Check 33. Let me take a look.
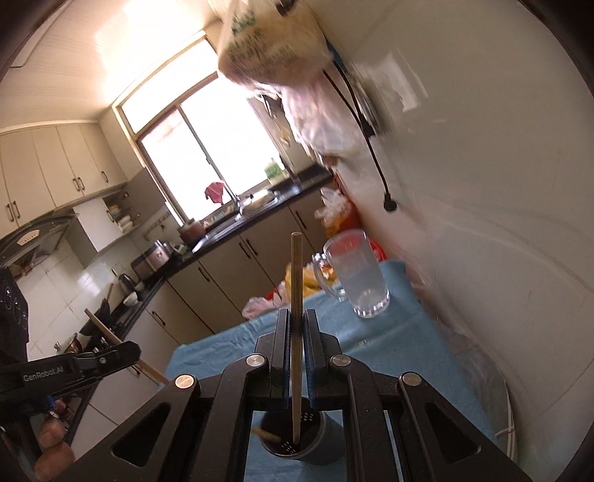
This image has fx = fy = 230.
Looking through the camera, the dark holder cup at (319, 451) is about 18.4 cm away.
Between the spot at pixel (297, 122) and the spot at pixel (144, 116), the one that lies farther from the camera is the spot at pixel (144, 116).
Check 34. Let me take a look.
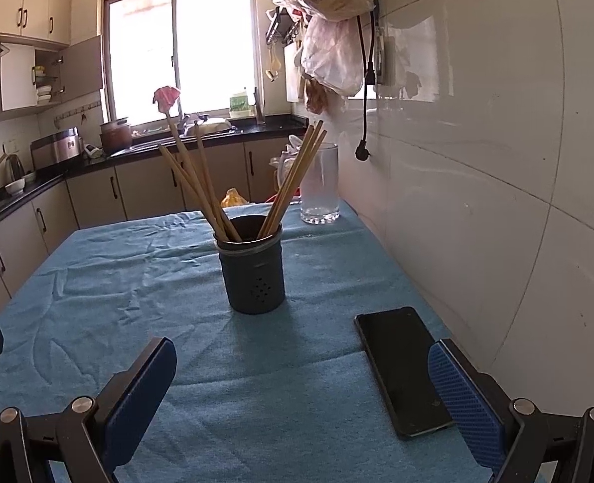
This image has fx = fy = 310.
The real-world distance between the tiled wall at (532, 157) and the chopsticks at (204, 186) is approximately 39.7 cm.
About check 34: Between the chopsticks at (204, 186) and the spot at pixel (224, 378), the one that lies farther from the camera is the chopsticks at (204, 186).
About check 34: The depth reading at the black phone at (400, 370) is 26.3 cm.
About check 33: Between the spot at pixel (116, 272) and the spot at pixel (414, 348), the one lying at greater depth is the spot at pixel (116, 272).
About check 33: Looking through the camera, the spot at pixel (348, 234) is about 40.6 cm away.
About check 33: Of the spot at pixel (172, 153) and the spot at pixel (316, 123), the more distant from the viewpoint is the spot at pixel (172, 153).
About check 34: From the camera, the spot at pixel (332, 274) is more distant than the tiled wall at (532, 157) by 16.3 cm.
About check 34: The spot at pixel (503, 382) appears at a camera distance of 35.1 cm.
